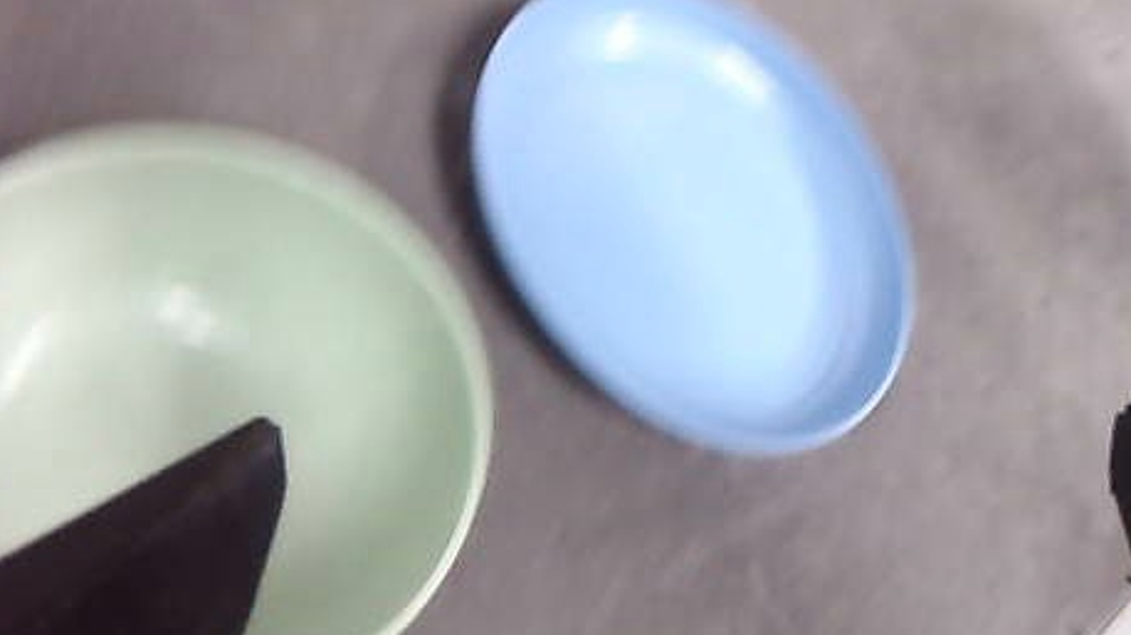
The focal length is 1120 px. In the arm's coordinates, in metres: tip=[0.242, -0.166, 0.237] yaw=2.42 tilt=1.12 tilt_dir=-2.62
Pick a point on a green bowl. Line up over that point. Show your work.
Green bowl: at (122, 295)
Going straight down, the gripper lands: below the image
Offset right in the image ~ -0.052 m
Offset up in the image ~ 0.105 m
Image right, in the arm's axes = (cos(yaw), sin(yaw)) = (cos(2.42), sin(2.42)) = (-0.751, 0.661)
Image up, in the arm's axes = (-sin(yaw), cos(yaw)) = (-0.661, -0.751)
Move = offset right * image right + offset up * image up = -0.052 * (-0.751, 0.661) + 0.105 * (-0.661, -0.751) = (-0.030, -0.113) m
Target = tip + move = (0.242, -0.166) + (-0.030, -0.113) = (0.212, -0.279) m
Length of the move = sqrt((-0.030)**2 + (-0.113)**2) = 0.117 m
Already lined up (within 0.02 m)? 0.117 >= 0.02, so no
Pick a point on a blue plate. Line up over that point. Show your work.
Blue plate: at (692, 211)
Going straight down, the gripper lands: below the image
Offset right in the image ~ 0.131 m
Offset up in the image ~ 0.210 m
Image right, in the arm's axes = (cos(yaw), sin(yaw)) = (cos(2.42), sin(2.42)) = (-0.751, 0.661)
Image up, in the arm's axes = (-sin(yaw), cos(yaw)) = (-0.661, -0.751)
Move = offset right * image right + offset up * image up = 0.131 * (-0.751, 0.661) + 0.210 * (-0.661, -0.751) = (-0.237, -0.071) m
Target = tip + move = (0.242, -0.166) + (-0.237, -0.071) = (0.005, -0.237) m
Length of the move = sqrt((-0.237)**2 + (-0.071)**2) = 0.247 m
Already lined up (within 0.02 m)? 0.247 >= 0.02, so no
